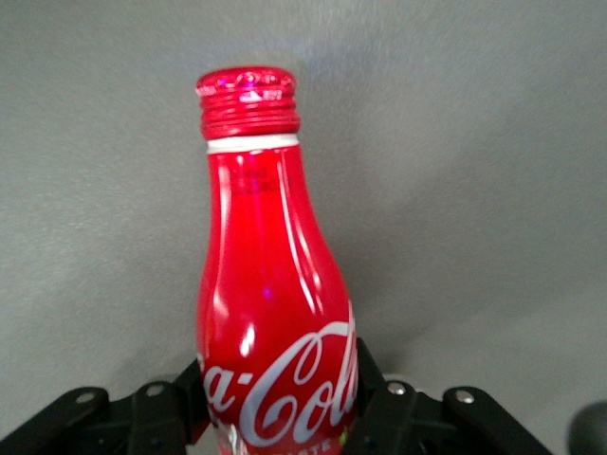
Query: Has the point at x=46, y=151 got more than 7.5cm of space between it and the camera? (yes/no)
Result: yes
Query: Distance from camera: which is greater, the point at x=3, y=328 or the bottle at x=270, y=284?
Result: The farther one is the point at x=3, y=328.
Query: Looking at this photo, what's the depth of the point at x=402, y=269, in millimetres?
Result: Maybe 150mm.
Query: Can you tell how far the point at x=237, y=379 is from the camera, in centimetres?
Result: The point at x=237, y=379 sits about 10.3cm away.
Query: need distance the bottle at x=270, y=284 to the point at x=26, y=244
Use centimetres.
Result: It's about 10.3cm.
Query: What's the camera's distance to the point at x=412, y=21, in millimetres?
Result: About 132mm from the camera.
